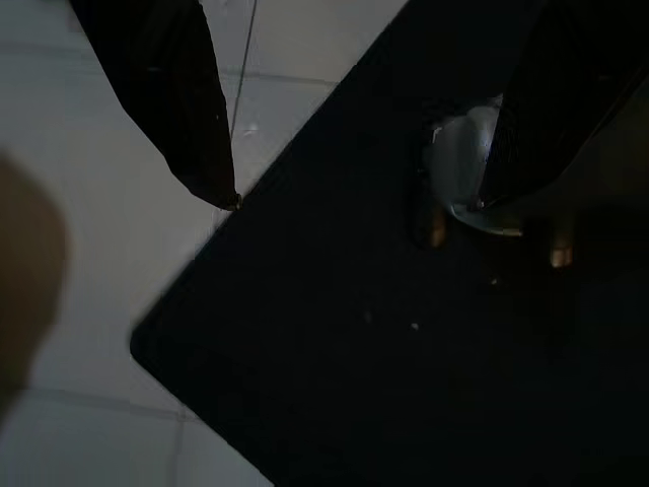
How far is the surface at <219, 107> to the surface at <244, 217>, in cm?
58.8 centimetres

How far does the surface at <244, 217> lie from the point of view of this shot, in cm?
66.6 centimetres

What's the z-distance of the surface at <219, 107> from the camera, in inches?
3.5 inches

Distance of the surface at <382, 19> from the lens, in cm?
70.7 centimetres

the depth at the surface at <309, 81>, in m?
0.707 metres

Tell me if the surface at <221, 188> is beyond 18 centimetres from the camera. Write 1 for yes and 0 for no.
0

